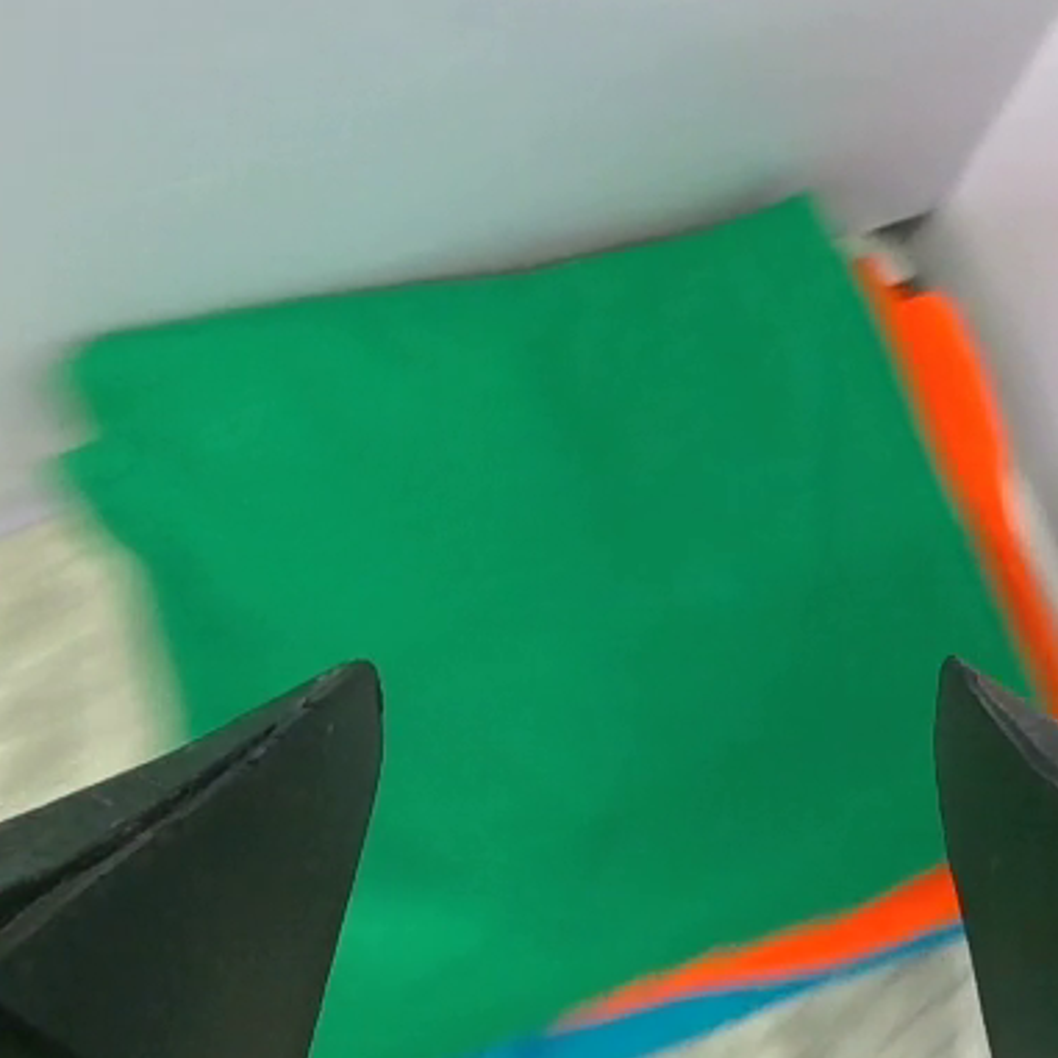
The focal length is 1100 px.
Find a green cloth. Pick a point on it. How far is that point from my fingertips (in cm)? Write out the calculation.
Where the fingertips would meet: pixel (652, 694), depth ≈ 14.9 cm
Green cloth: pixel (617, 506), depth ≈ 29.8 cm
Ahead = object depth - fingertip depth = 29.8 - 14.9 = 14.9 cm
Right of the fingertips ≈ -1.5 cm
Down from the fingertips ≈ -3.3 cm
Straight-line distance = sqrt(ahead^2 + right^2 + down^2) = sqrt(14.9^2 + (-1.5)^2 + (-3.3)^2) = 15.3 cm
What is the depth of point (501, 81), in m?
0.240
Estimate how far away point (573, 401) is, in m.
0.307
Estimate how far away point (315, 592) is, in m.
0.274
